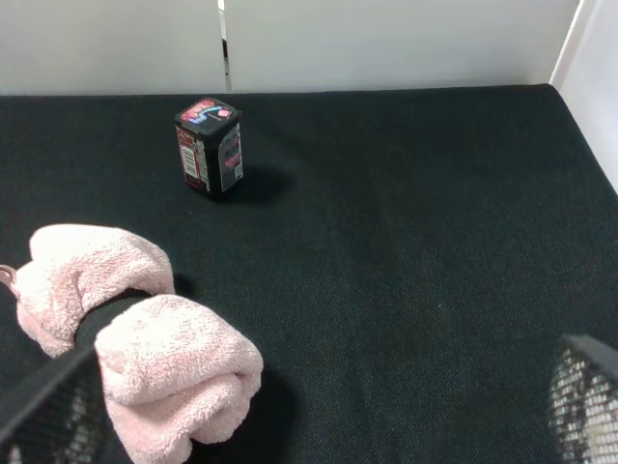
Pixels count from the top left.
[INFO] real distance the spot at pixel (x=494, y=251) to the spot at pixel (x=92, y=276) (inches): 12.7
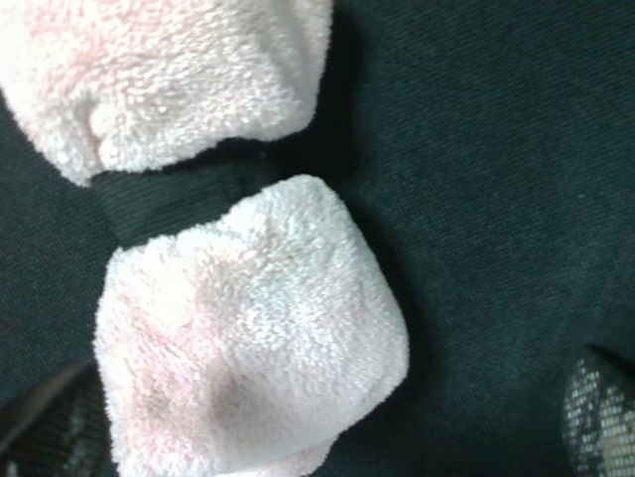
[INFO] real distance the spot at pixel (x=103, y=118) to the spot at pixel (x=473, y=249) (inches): 5.8
